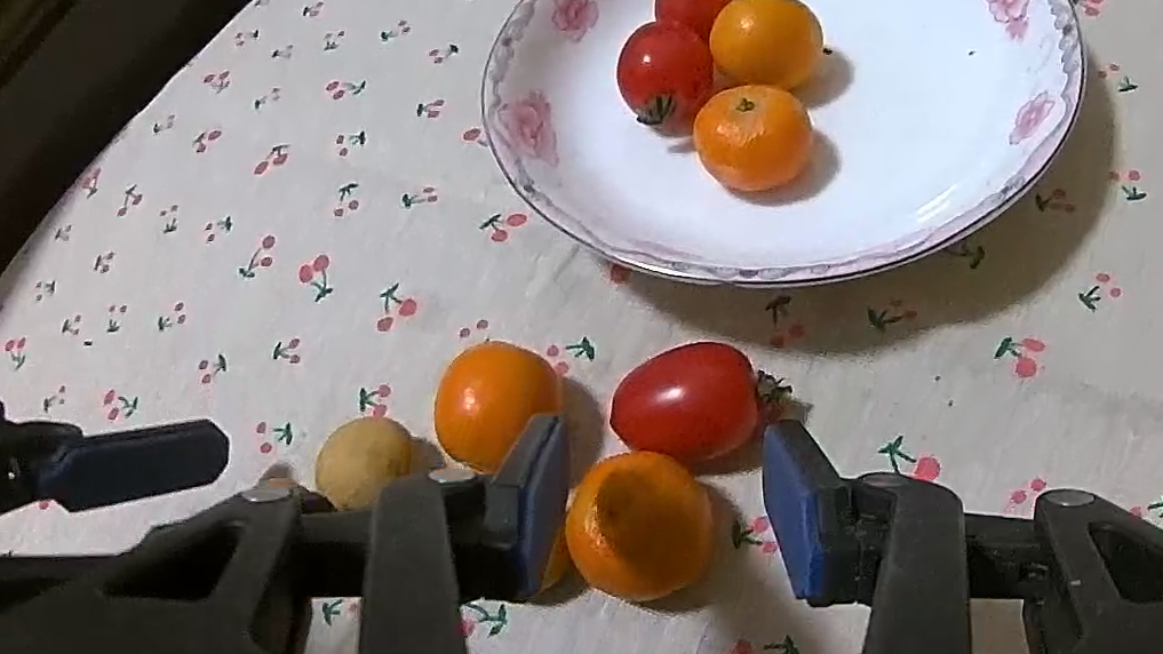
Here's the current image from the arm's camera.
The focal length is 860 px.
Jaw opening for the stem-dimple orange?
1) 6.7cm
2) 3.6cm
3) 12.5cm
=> 2
